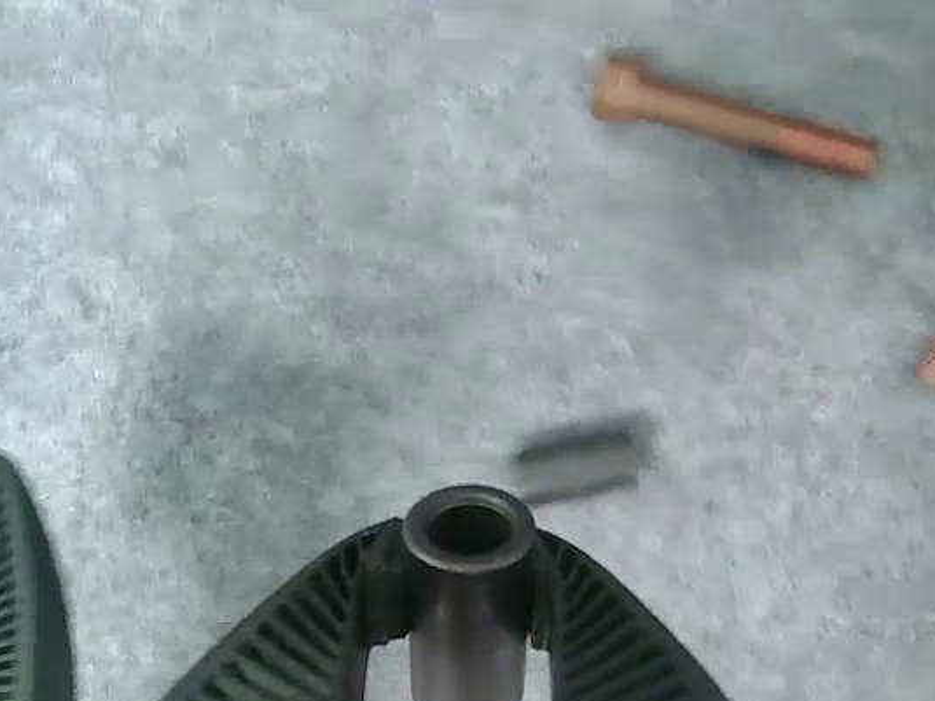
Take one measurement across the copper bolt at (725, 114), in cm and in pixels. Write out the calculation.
True size ≈ 7.3 cm
Edges: (597, 86), (877, 148)
Size in pixels = √((877 - 597)² + (148 - 86)²) = 287 px
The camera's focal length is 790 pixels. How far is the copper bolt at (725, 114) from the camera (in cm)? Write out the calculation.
Distance = focal length × true size / size in pixels = 790 × 7.3 / 287 = 20.1 cm
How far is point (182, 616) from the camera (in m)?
0.261
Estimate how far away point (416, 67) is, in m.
0.213
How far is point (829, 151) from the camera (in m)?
0.202
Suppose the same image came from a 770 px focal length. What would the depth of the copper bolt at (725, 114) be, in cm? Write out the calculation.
Distance = focal length × true size / size in pixels = 770 × 7.3 / 287 = 19.6 cm
